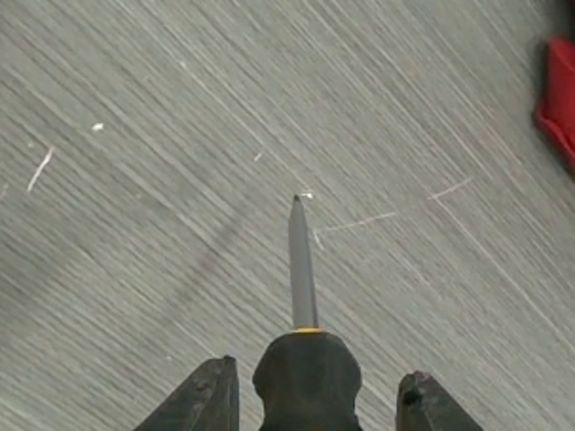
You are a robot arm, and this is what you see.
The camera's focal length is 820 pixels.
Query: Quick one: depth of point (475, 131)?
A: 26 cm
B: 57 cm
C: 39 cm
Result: C: 39 cm
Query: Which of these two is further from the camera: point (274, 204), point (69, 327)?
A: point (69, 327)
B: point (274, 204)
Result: B: point (274, 204)
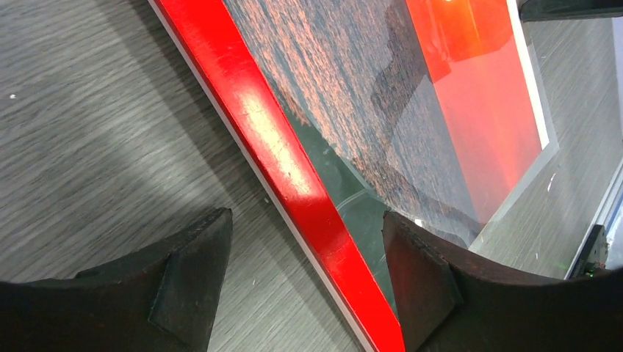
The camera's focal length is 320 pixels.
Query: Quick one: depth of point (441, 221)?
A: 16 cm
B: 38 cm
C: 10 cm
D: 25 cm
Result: D: 25 cm
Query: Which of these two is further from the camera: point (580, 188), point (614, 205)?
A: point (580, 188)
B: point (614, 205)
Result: B: point (614, 205)
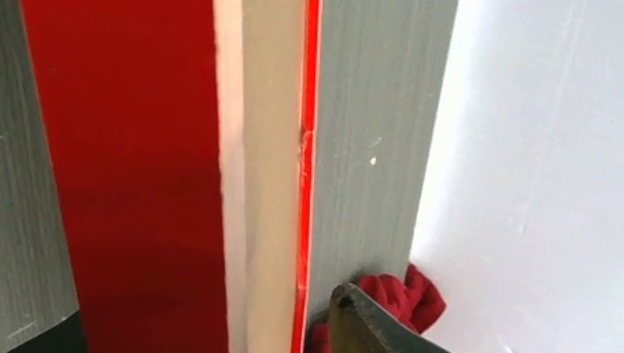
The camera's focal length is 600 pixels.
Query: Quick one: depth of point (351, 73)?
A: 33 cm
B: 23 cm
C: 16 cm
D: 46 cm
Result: D: 46 cm
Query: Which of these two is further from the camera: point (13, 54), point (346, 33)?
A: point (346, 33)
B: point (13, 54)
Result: A: point (346, 33)
